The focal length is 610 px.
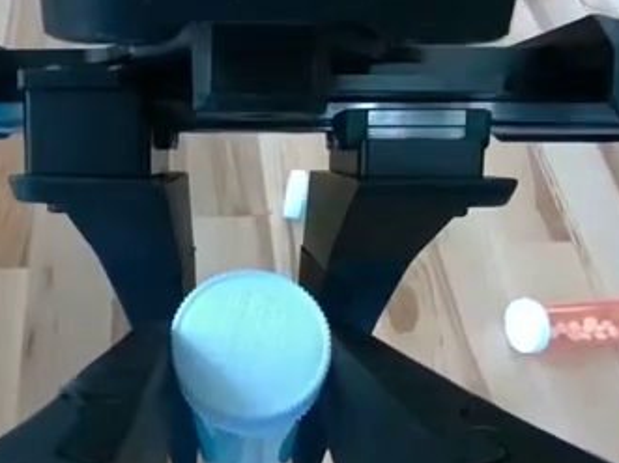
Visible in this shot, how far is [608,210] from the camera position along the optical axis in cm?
40.0

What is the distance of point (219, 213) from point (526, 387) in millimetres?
183

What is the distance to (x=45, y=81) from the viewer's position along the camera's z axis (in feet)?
0.351

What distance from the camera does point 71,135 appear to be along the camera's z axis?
11.0cm

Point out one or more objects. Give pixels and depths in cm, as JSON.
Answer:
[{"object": "white cap", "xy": [247, 379], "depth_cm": 9.1}]

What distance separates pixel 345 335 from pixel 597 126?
75 mm

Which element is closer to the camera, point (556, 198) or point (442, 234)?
point (442, 234)

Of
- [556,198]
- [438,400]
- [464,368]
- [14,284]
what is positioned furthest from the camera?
[556,198]

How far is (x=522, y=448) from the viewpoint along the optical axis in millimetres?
67

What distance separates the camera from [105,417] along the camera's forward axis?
0.211 feet

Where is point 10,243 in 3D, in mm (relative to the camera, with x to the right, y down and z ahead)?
(-160, 6, 304)

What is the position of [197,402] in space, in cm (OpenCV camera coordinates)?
(-1.7, 2.6, 9.0)

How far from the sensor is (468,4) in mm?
83

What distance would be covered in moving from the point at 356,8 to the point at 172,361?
0.056 m

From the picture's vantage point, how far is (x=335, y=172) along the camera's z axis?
0.136m

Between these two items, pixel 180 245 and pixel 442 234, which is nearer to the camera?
pixel 180 245

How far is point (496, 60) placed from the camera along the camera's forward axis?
134mm

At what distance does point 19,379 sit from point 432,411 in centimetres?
25.2
